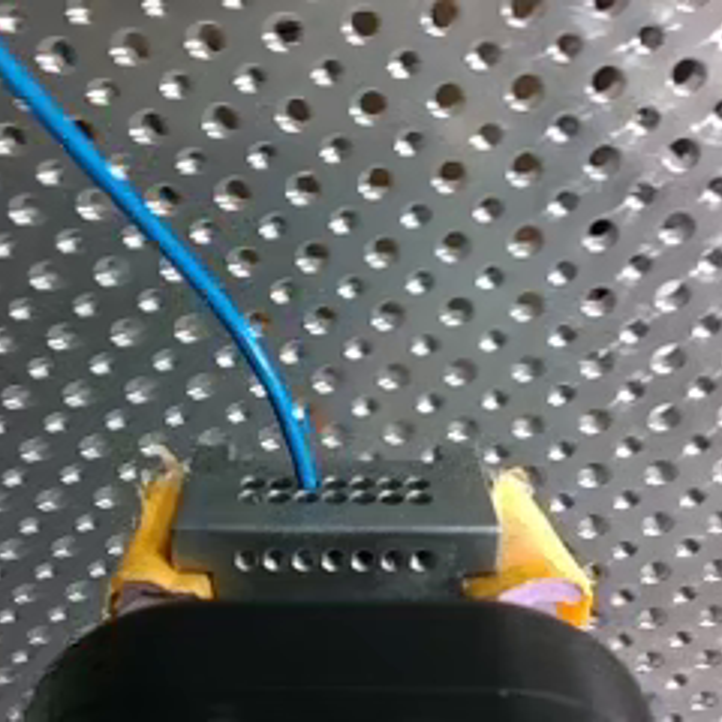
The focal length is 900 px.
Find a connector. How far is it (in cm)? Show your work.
Location: (335, 521)
Opposite edges: (172, 524), (497, 524)
Apparent size = 497 - 172 = 325 px
Physical size ~ 4.3 cm
Distance from the camera = focal length * physical size / apparent size = 900 * 4.3 / 325 = 11.9 cm
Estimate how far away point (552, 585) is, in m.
0.120
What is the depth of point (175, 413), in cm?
29.2
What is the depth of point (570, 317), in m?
0.263
